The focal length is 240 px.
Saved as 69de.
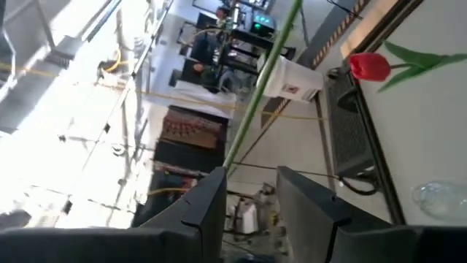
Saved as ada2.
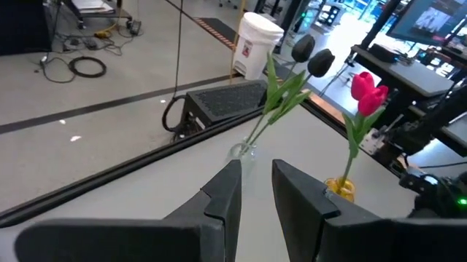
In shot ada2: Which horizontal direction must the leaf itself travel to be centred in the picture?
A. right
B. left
B
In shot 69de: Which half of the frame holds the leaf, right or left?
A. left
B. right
B
